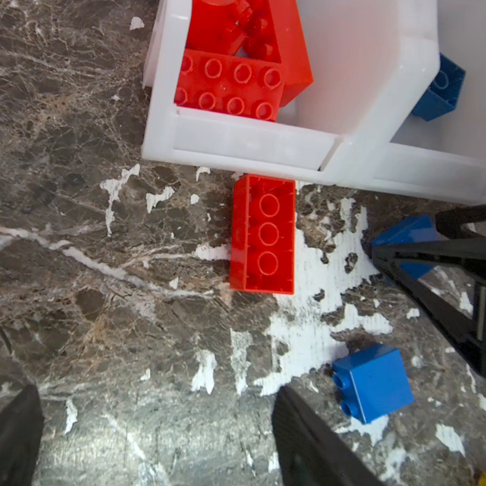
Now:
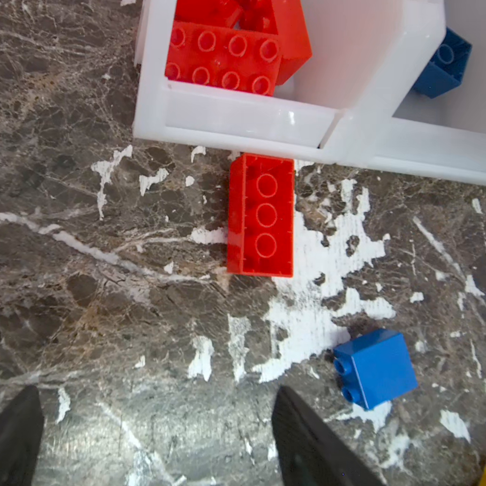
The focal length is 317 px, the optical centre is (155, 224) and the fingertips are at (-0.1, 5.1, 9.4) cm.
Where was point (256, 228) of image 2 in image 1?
[258, 247]
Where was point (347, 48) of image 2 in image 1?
[346, 77]
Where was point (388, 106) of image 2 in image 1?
[385, 132]
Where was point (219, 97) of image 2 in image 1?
[224, 122]
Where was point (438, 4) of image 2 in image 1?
[433, 40]
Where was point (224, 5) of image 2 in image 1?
[230, 32]
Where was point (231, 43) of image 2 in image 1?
[236, 71]
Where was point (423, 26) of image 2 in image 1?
[419, 60]
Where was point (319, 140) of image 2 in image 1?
[320, 163]
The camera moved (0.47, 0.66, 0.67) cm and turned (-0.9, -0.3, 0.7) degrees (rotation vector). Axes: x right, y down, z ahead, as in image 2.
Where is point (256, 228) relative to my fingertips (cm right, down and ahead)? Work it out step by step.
In image 1: (258, 247)
Lens distortion: small, but non-square pixels can throw off triangulation
Depth ≈ 18.1 cm
Right of the camera = (x - centre x) × depth / focal length = (256 - 155) × 18.1 / 317 = 5.8 cm
Down from the camera = (y - centre y) × depth / focal length = (228 - 224) × 18.1 / 317 = 0.2 cm
Offset = (right, down, depth) - fingertips = (5.8, 0.2, 18.1) - (-0.1, 5.1, 9.4) = (5.9, -4.9, 8.7) cm
Would the fingertips close on that exact spot? no
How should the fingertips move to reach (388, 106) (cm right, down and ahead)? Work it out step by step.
In image 1: (385, 132)
Lens distortion: small
Without the rotation = (385, 132) rotated by (0.9, 0.3, -0.7) degrees = (387, 123)
Shift in y = 123 - 106 = 17 px
Pixels from centre = 123 - 224 = -101 px
Depth = (focal length × move down - pixels from centre × move ahead) / shift = (317 × 0.66 - (-101) × 0.67) / 17 = (209.22 - (-67.67)) / 17 = 276.89 / 17 = 16.3 cm
Right of the camera ≈ 12.0 cm
Down from the camera ≈ -5.7 cm
Offset = (right, down, depth) - fingertips = (12.0, -5.7, 16.3) - (-0.1, 5.1, 9.4) = (12.1, -10.8, 6.9) cm
Would the fingertips close on that exact spot? no
